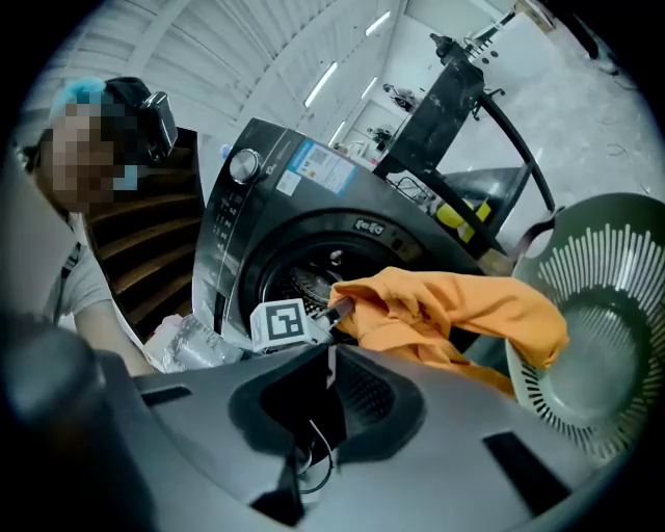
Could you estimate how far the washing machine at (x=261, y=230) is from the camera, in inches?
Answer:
11 in
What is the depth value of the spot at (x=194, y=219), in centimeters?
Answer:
131 cm
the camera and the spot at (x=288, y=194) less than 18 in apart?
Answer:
yes
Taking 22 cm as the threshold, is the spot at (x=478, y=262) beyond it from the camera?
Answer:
yes
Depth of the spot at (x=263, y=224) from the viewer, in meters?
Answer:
0.28 m
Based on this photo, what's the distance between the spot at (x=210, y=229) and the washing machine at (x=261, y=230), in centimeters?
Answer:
13 cm
